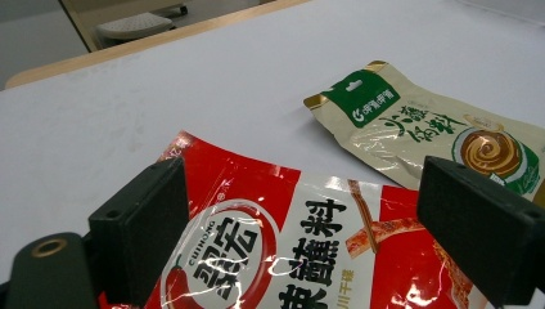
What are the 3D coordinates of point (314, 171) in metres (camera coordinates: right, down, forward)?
(0.032, 0.013, 0.216)

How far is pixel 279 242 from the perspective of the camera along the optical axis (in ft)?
0.567

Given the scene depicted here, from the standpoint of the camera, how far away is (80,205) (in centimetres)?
20.7

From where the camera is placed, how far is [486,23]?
0.366 metres

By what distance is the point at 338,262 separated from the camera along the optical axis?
0.156 m

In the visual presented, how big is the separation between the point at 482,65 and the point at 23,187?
17.90 inches

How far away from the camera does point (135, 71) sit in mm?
333

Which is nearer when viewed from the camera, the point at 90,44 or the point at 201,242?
the point at 201,242

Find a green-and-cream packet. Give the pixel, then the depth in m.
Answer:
(417,121), 0.235 m

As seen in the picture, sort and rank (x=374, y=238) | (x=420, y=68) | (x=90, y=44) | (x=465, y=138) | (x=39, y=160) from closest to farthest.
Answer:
(x=374, y=238)
(x=465, y=138)
(x=39, y=160)
(x=420, y=68)
(x=90, y=44)

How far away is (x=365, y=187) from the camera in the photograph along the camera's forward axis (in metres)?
0.192

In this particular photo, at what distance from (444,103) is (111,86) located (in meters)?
0.347

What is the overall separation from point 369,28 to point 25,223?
1.365 ft

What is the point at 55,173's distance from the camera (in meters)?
0.230

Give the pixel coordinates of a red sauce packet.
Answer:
[302,256]

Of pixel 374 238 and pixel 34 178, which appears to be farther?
pixel 34 178

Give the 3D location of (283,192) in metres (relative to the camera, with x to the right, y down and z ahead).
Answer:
(0.007, 0.027, 0.199)

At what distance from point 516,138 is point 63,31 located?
4.736 ft

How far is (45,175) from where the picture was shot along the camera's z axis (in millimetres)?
230
